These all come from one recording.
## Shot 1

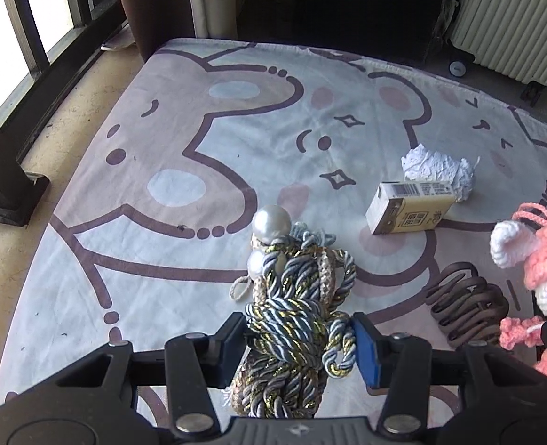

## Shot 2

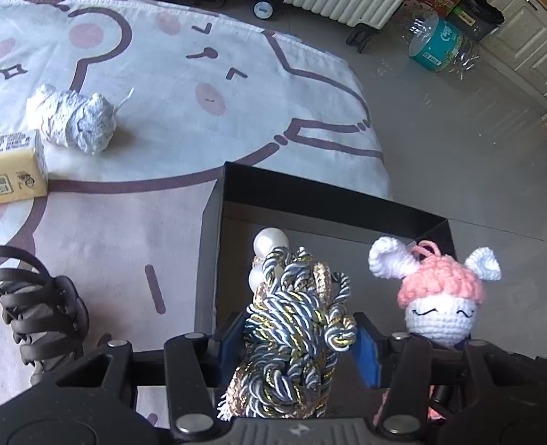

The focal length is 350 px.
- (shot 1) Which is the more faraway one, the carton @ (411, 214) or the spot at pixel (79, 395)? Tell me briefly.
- The more distant is the carton @ (411, 214).
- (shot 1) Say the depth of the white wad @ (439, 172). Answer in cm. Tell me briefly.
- The camera is 33.3 cm from the white wad @ (439, 172).
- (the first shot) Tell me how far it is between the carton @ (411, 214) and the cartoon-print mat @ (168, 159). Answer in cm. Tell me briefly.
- That's roughly 25.9 cm.
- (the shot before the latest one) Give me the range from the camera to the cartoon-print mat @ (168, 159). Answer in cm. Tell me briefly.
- Around 37.2 cm.
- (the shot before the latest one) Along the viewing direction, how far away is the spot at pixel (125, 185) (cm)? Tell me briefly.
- Somewhere near 35.4 cm.
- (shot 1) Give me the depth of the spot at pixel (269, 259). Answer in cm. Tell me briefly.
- About 15.0 cm.
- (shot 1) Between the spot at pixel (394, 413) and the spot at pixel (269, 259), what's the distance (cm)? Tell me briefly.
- Approximately 9.7 cm.
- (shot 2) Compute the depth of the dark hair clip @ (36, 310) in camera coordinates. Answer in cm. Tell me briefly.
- 15.4 cm or so.
